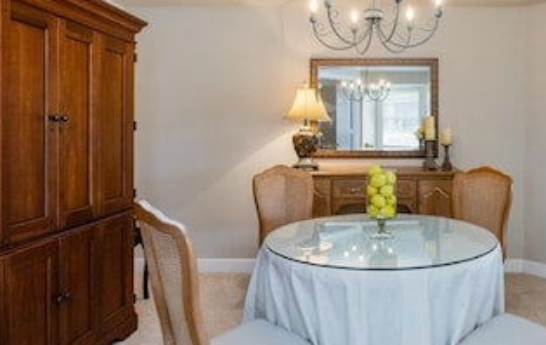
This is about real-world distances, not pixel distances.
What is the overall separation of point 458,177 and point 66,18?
2370 millimetres

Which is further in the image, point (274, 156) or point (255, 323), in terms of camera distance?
point (274, 156)

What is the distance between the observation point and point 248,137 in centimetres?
427

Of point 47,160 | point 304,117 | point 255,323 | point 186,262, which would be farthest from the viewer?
point 304,117

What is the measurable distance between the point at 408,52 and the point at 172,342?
3.01 meters

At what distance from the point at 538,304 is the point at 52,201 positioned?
3.10 m

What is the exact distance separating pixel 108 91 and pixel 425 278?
2096mm

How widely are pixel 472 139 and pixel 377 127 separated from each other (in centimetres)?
84

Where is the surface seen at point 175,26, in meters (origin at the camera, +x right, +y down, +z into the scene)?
(-0.81, -1.28, 4.27)

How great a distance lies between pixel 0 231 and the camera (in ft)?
7.30

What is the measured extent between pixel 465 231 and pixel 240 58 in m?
2.61

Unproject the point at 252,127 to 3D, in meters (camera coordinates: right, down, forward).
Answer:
(-0.15, -0.41, 4.26)

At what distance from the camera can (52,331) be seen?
2578 mm

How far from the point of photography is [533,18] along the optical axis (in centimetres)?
365

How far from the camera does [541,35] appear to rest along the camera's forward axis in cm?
360

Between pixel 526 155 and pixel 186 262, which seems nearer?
pixel 186 262

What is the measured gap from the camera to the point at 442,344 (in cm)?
180

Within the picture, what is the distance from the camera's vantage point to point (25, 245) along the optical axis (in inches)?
92.5

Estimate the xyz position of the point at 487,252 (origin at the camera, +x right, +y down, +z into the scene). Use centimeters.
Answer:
(91, 34, 193)

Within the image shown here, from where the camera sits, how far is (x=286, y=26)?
4085 mm

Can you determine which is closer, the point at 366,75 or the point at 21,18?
the point at 21,18

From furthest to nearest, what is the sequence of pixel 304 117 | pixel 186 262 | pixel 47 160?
pixel 304 117 → pixel 47 160 → pixel 186 262

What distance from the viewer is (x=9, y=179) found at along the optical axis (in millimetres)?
2261
